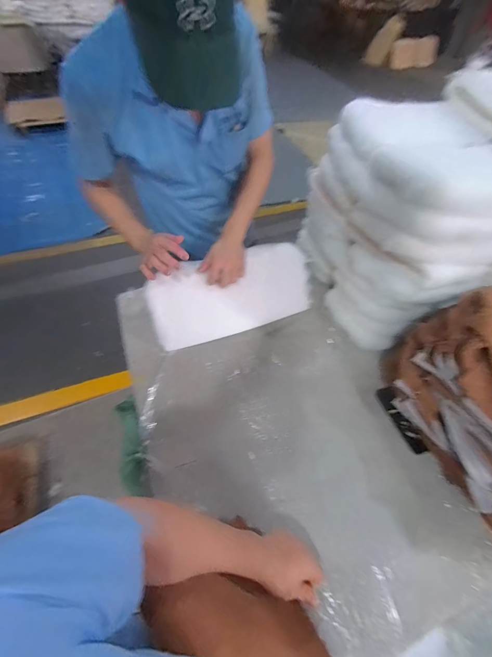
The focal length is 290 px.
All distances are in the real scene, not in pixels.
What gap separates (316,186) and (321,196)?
0.094ft

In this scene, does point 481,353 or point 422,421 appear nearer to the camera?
point 481,353

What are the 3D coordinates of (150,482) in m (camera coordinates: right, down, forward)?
(-0.208, 0.336, 0.634)

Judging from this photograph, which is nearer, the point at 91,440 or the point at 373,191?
the point at 373,191

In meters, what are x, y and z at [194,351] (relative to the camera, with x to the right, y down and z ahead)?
(-0.142, 0.062, 0.799)

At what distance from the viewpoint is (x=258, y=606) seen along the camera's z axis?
0.45m

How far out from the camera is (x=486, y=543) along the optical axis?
0.60 m

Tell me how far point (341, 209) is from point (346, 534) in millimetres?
746

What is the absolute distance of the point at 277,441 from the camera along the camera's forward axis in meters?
0.66

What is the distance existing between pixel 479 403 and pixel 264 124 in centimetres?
79.8

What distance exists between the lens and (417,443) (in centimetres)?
66.7

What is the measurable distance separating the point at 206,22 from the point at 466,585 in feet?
3.39

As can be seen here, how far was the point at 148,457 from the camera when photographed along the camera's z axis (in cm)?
65.7

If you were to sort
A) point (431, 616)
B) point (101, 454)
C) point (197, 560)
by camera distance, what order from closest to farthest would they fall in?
point (197, 560) < point (431, 616) < point (101, 454)

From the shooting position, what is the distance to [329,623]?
19.71 inches

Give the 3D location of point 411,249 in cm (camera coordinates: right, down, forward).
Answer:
(32.7, -15.6, 57.5)

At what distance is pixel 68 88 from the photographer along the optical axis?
1.893ft

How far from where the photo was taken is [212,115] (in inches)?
25.70

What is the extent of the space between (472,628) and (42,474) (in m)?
1.53

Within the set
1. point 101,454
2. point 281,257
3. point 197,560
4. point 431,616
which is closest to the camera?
point 197,560

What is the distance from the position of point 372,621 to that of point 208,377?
0.55 metres

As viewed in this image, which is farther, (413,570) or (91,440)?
(91,440)

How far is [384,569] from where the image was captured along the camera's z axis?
549 mm
